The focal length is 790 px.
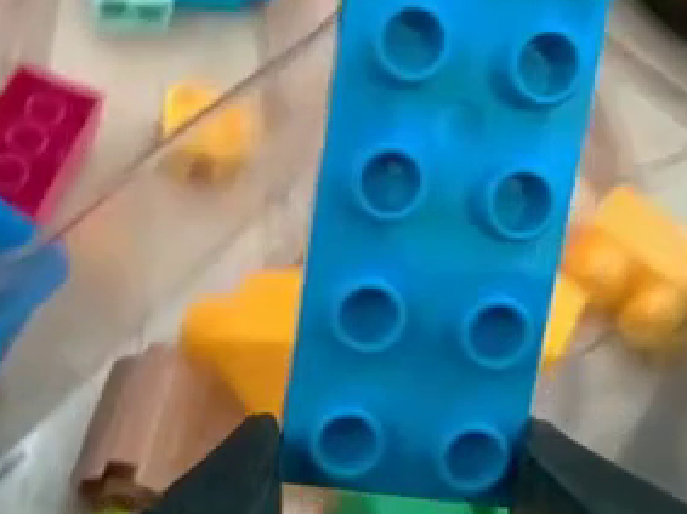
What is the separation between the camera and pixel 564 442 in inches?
3.81

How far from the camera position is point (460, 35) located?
9.6 cm

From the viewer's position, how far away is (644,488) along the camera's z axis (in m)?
0.081

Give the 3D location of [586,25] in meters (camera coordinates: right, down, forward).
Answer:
(0.029, -0.028, 0.098)

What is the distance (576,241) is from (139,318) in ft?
0.634

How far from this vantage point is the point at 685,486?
24.7 centimetres

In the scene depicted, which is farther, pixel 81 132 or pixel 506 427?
pixel 81 132

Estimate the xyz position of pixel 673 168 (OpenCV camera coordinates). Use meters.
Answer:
(0.159, -0.042, 0.386)

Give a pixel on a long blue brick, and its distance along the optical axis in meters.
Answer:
(450, 168), 0.097 meters

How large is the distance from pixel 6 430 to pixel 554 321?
0.191 meters

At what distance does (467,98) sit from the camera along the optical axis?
0.318ft

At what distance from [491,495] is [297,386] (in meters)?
0.029

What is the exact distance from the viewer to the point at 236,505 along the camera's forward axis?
0.075m

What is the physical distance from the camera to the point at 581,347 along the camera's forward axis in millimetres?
340

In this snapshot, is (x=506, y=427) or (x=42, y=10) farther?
(x=42, y=10)

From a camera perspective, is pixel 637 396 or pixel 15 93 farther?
pixel 637 396

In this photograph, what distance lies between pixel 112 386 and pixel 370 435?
0.141 meters

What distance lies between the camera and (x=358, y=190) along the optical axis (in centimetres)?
9.5
